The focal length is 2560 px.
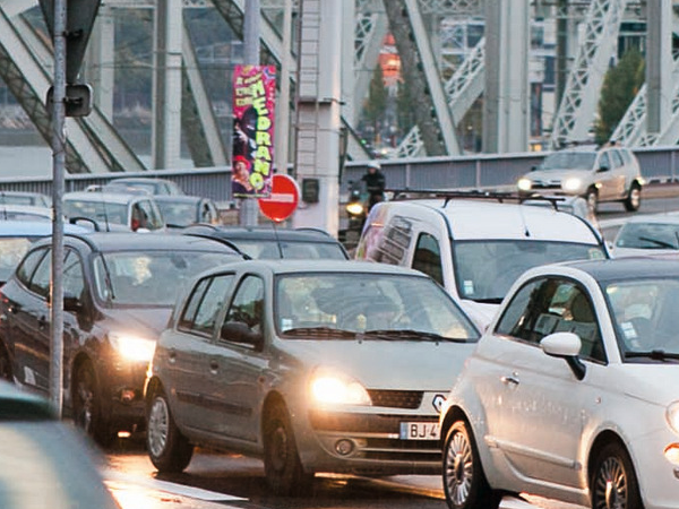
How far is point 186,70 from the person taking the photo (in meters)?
77.9

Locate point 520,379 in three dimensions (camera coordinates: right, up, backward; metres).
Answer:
(1.06, -0.73, -14.98)

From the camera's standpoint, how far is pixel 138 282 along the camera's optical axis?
69.8ft

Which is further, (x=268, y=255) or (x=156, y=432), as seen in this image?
(x=268, y=255)

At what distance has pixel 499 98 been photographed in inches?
3104

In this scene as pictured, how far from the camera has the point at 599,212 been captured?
61592mm

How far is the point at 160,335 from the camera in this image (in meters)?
19.3

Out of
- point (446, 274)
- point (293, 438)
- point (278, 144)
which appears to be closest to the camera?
point (293, 438)

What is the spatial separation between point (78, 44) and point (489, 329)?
11.6 ft

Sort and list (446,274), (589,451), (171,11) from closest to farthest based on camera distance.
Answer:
(589,451) < (446,274) < (171,11)

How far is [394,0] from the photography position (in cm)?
7428

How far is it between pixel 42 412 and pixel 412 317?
12.1 meters

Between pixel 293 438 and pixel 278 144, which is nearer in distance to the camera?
pixel 293 438

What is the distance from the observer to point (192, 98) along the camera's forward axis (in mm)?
79283

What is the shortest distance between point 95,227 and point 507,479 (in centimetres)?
1258

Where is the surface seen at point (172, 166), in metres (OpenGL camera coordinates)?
(-4.78, 2.51, -73.63)

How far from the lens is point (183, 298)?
19082mm

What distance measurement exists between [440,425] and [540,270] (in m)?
1.26

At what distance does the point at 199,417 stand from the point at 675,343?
4.65 meters

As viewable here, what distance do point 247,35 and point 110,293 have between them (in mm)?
18272

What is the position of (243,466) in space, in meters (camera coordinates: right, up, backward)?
(-0.72, -1.60, -19.38)

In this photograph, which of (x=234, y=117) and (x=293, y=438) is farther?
(x=234, y=117)

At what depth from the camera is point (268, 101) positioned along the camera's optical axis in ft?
118
